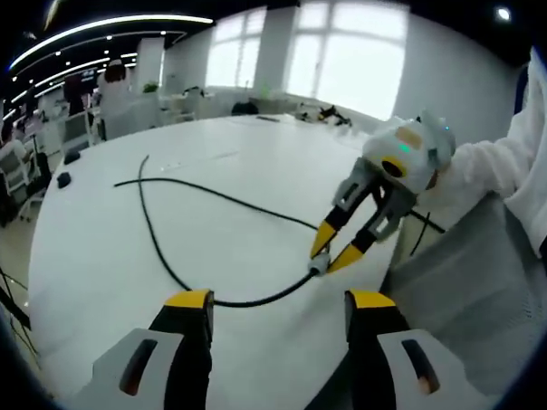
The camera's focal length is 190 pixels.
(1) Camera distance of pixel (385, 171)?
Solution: 0.168 m
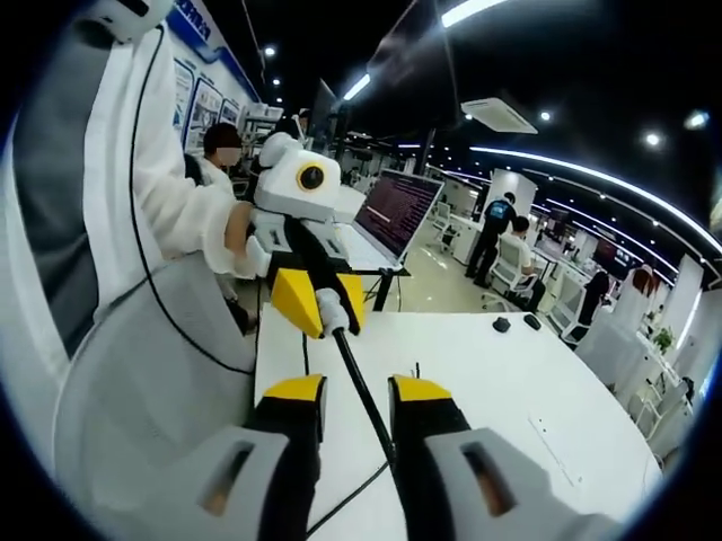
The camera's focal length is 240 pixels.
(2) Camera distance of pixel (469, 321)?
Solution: 0.758 m
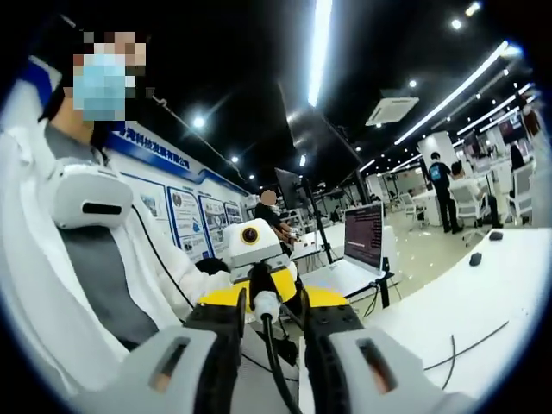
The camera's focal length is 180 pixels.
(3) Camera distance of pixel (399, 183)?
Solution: 4.908 m
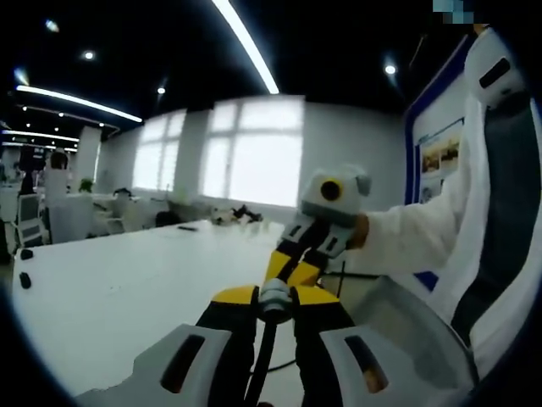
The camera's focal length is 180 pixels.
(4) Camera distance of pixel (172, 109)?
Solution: 2.928 m
